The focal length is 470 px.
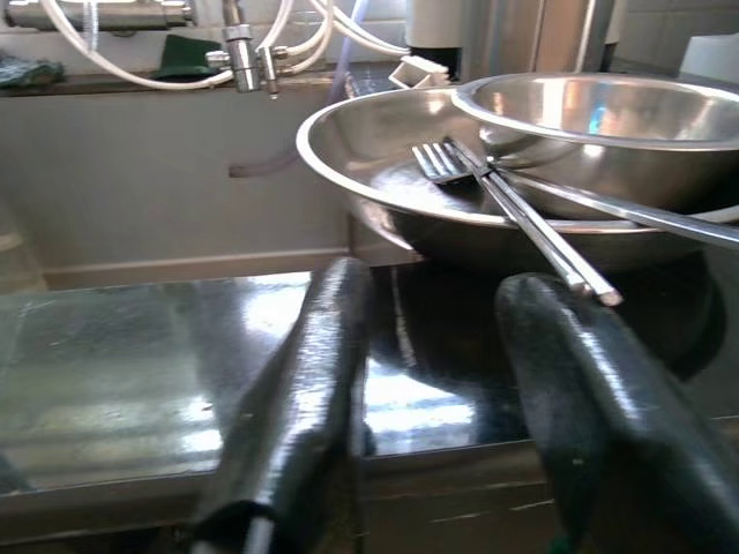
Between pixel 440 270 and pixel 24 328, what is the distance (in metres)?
0.135

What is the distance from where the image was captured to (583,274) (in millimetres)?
94

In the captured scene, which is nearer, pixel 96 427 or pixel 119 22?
pixel 96 427

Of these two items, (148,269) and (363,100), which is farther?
(148,269)

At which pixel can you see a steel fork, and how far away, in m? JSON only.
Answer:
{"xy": [495, 191], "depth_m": 0.155}

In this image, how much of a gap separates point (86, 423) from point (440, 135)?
0.685 ft

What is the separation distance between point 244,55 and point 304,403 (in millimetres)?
390

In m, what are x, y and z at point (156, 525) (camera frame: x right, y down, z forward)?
(-0.049, 0.059, 0.106)

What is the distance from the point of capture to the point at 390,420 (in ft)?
0.358

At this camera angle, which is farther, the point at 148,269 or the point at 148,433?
the point at 148,269

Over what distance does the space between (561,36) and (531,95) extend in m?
0.149

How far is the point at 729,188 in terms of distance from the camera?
157 mm

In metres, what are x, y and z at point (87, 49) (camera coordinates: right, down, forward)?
(-0.281, -0.223, 0.458)

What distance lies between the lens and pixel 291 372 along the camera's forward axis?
6.4cm

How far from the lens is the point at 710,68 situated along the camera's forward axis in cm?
49.8

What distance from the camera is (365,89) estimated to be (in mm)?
422

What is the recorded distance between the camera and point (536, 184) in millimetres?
169

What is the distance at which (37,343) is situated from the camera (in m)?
0.136
